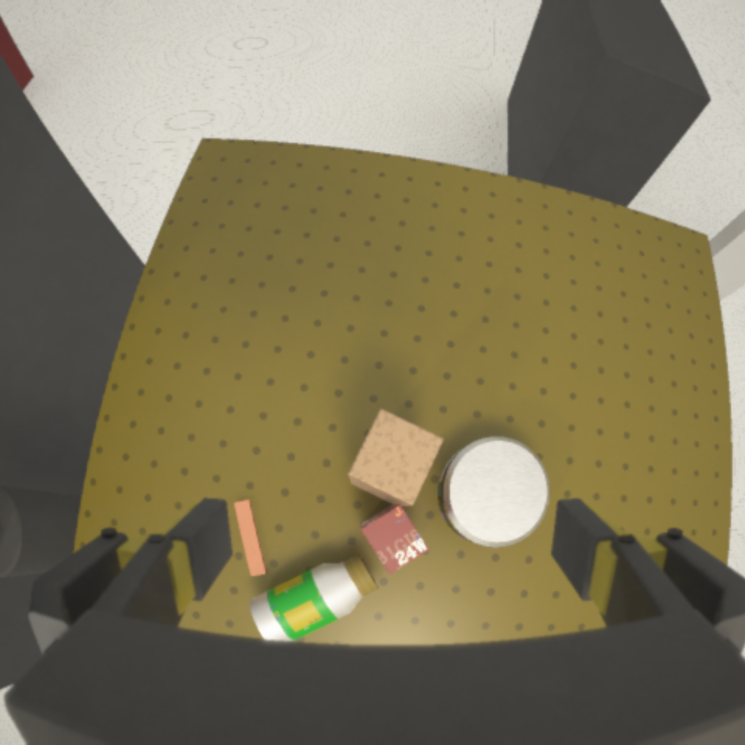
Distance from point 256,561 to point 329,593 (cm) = 7.3cm
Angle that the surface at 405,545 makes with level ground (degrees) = 0°
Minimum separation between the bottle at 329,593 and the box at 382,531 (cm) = 1.3cm
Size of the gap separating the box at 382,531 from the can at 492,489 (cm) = 2.9cm
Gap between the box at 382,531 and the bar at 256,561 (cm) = 8.2cm
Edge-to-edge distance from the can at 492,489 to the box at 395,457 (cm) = 2.0cm
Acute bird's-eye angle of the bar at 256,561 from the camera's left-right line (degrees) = 77°
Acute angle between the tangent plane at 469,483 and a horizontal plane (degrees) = 0°
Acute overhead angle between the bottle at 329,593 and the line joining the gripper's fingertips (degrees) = 29°
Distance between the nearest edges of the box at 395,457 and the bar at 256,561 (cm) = 8.3cm
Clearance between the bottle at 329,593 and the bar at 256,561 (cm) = 1.6cm
